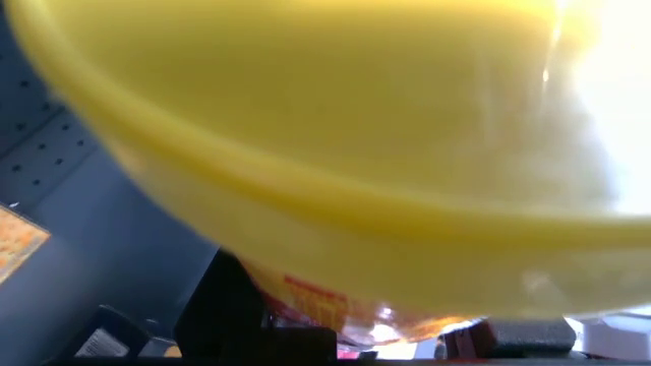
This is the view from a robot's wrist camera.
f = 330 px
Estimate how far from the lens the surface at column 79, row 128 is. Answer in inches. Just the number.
12.0
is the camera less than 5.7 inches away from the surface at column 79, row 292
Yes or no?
no
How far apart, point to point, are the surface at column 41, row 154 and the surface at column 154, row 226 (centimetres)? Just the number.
11.1
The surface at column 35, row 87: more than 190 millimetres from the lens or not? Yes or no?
yes
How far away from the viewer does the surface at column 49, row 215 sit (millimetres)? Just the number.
290
